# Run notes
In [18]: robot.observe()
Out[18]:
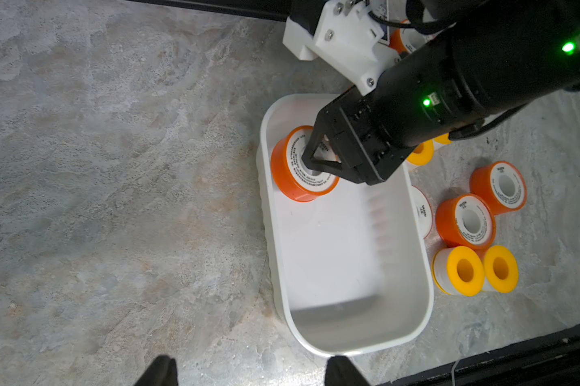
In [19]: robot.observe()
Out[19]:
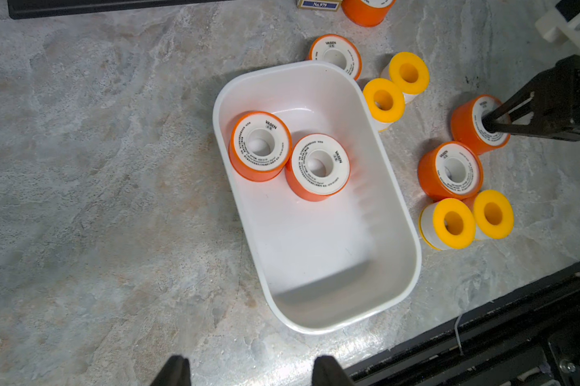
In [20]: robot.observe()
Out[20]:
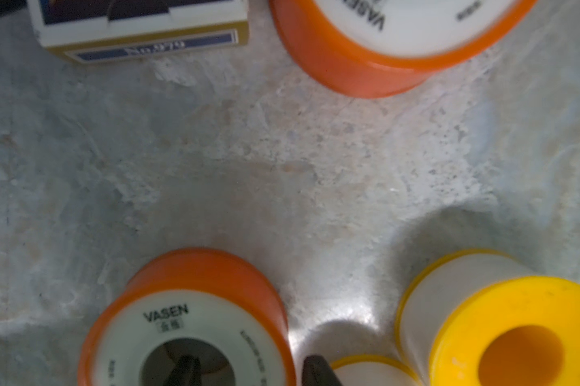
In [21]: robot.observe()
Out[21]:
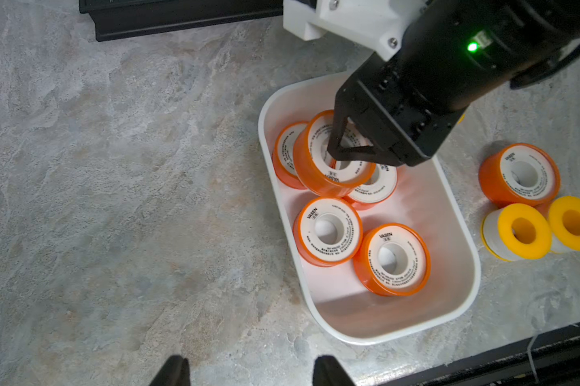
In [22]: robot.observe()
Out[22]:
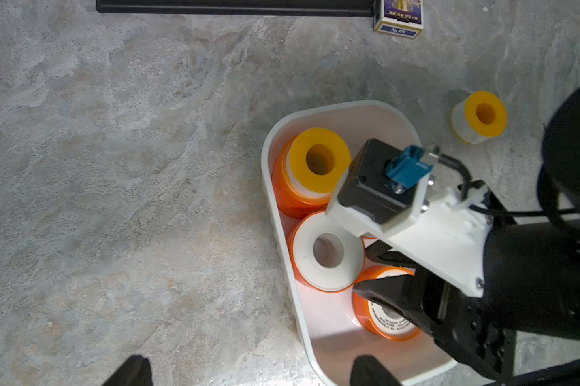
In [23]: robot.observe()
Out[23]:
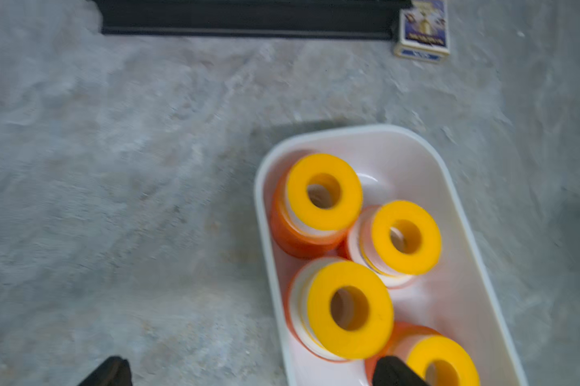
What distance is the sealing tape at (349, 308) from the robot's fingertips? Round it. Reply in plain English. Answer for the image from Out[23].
The sealing tape at (349, 308) lies roughly 6 inches from the fingertips.
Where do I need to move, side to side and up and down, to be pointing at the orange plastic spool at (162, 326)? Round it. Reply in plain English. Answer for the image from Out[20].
The gripper is lined up with the orange plastic spool at (162, 326) once it moves 1 inch left and 1 inch up.
